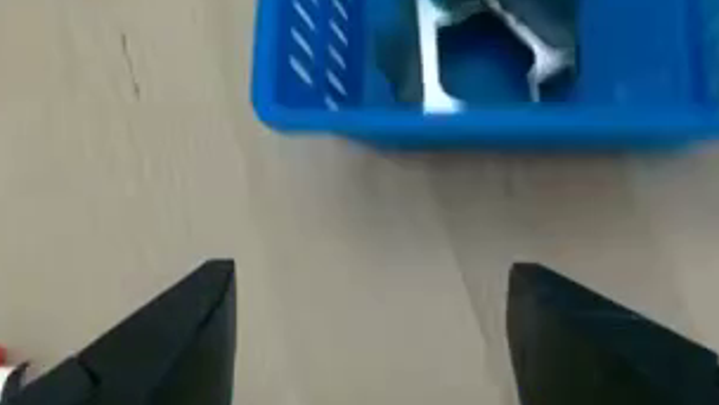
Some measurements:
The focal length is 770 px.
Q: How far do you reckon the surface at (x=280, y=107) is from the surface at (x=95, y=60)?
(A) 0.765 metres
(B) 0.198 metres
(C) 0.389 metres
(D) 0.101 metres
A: D
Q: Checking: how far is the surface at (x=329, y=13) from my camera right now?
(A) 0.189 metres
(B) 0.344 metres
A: A
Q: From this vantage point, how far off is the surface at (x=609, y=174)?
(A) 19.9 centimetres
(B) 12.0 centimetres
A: A
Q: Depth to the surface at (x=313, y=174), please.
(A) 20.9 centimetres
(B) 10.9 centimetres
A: A
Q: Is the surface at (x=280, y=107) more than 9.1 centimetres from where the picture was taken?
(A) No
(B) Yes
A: B
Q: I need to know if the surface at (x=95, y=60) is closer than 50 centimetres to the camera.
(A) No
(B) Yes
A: B
